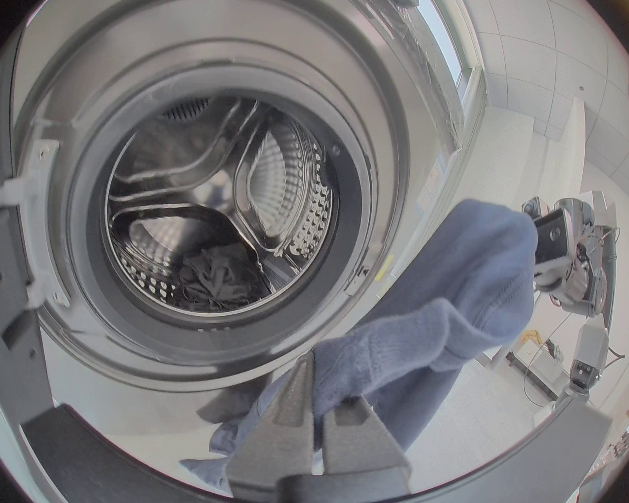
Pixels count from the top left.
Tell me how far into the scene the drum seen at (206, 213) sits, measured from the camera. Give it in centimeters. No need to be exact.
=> 38
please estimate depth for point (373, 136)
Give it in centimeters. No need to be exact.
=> 17
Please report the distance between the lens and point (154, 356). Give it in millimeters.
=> 151
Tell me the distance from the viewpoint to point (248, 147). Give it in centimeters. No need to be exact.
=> 35
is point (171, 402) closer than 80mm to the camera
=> Nope
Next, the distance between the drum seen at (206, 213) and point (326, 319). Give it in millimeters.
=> 340
